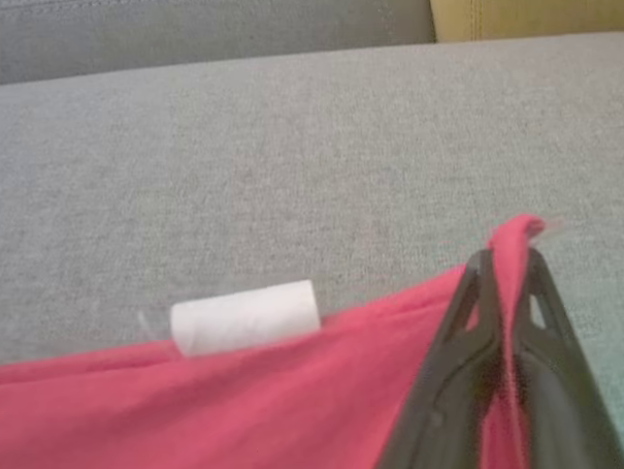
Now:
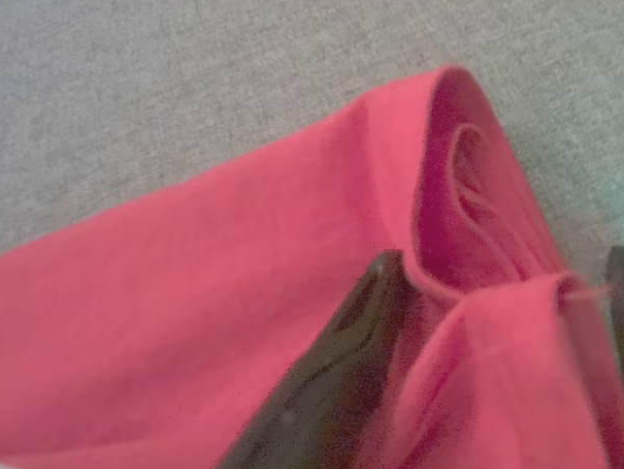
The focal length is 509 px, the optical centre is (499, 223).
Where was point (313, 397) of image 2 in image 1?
on the gripper
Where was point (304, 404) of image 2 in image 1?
on the gripper
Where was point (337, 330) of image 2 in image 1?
on the gripper
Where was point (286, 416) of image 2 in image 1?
on the gripper
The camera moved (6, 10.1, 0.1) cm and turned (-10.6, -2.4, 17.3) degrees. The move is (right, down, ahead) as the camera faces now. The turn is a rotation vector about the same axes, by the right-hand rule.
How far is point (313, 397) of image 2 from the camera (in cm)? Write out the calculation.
Same point in image 1: it moves with the camera, so can't triangulate
Depth by eye ≈ 7.3 cm
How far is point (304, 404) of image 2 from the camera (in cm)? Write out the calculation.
Same point in image 1: it moves with the camera, so can't triangulate
Depth by eye ≈ 7.2 cm
